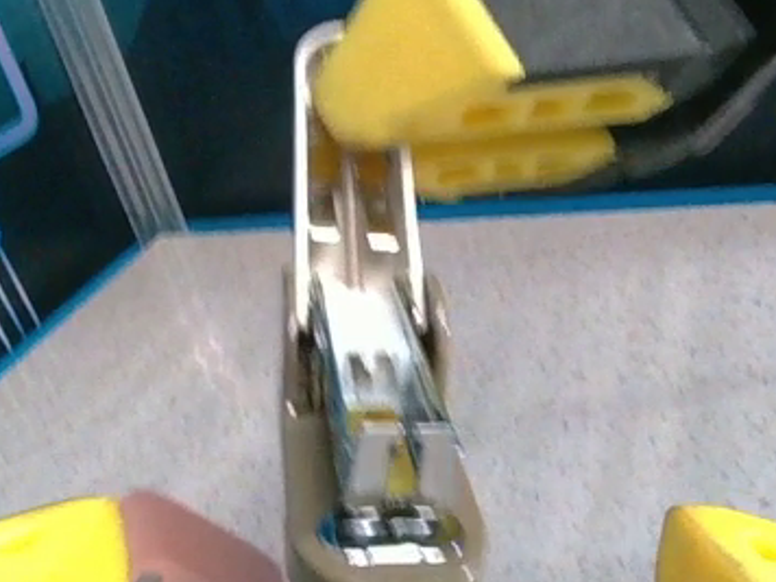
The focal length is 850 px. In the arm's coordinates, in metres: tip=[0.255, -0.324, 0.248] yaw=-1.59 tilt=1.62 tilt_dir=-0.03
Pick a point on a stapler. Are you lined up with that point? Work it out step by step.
Stapler: at (378, 437)
Where the gripper would land if lowered straight down: below the picture
Gap right in the picture ≈ -0.003 m
Gap up in the picture ≈ 0.026 m
Picture right, in the arm's axes = (cos(yaw), sin(yaw)) = (cos(-1.59), sin(-1.59)) = (-0.019, -1.000)
Picture up, in the arm's axes = (-sin(yaw), cos(yaw)) = (1.000, -0.019)
Move = gap right × picture right + gap up × picture up = -0.003 × (-0.019, -1.000) + 0.026 × (1.000, -0.019) = (0.026, 0.003) m
New position = tip + move = (0.255, -0.324) + (0.026, 0.003) = (0.281, -0.321) m
Distance to move = √(0.026² + 0.003²) = 0.026 m
Lined up (within 0.02 m)? 0.026 ≥ 0.02, so no
